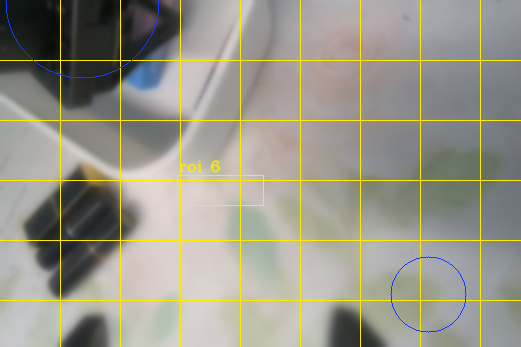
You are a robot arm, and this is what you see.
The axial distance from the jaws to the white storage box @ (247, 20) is 14.0 centimeters.
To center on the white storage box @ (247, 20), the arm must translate right.
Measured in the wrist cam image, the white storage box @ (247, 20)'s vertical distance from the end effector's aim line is 4.9 centimeters up.
